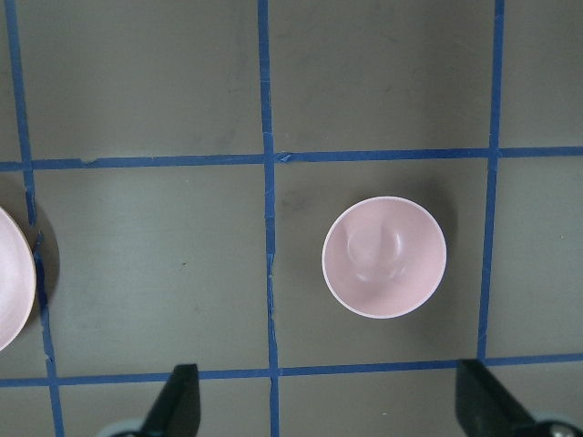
How far does the TCP still need to travel forward to reach the level of the bowl at pixel (384, 257)? Round it.
12 inches.

